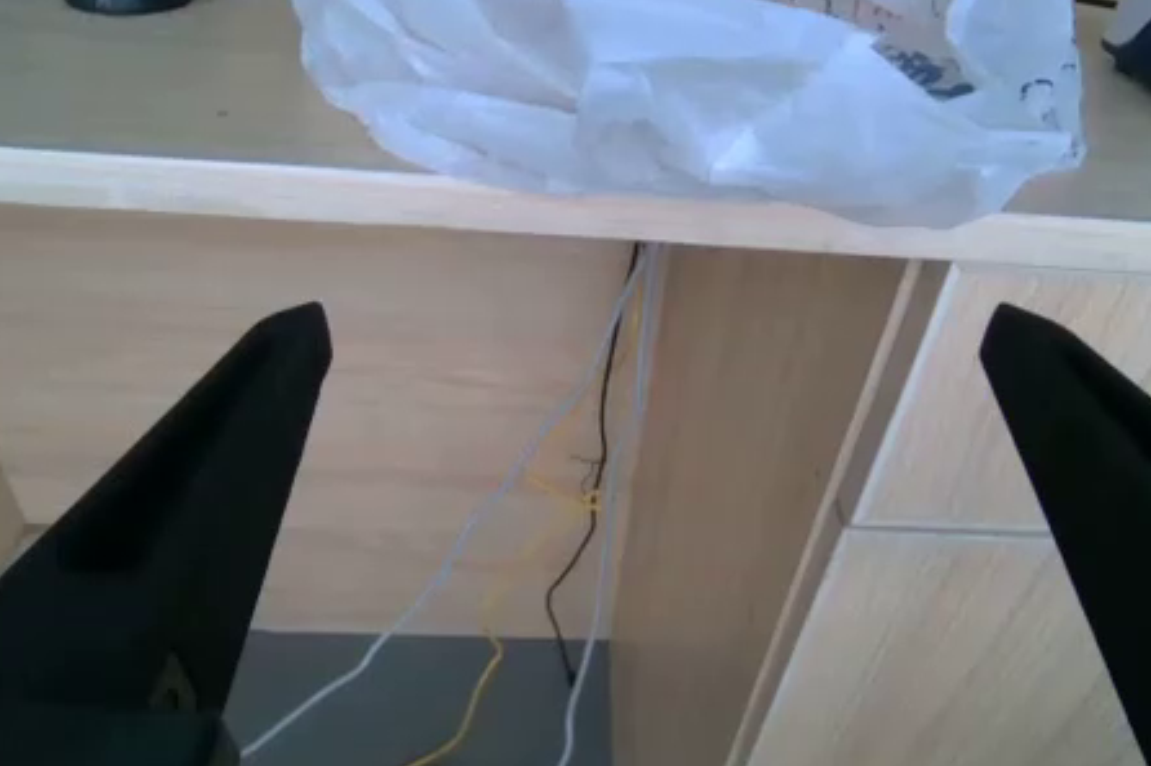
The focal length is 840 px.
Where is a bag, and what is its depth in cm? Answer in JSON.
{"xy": [558, 63], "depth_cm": 21.8}
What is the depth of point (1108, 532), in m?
0.10
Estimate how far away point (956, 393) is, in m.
0.33
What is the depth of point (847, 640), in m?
0.42
